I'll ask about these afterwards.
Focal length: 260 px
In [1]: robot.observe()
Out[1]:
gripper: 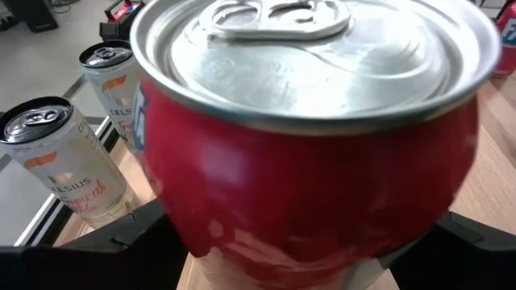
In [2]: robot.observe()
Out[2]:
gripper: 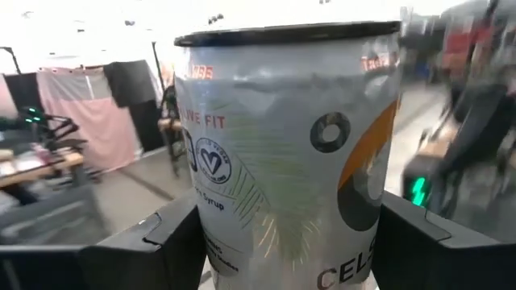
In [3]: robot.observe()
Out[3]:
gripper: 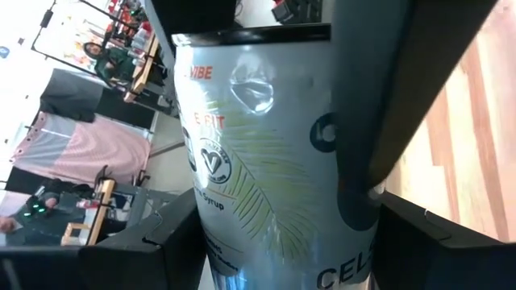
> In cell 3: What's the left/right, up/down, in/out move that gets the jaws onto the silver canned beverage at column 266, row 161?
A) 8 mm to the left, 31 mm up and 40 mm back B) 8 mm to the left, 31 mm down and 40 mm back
A
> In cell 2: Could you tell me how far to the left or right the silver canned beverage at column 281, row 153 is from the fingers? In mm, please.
5 mm to the left
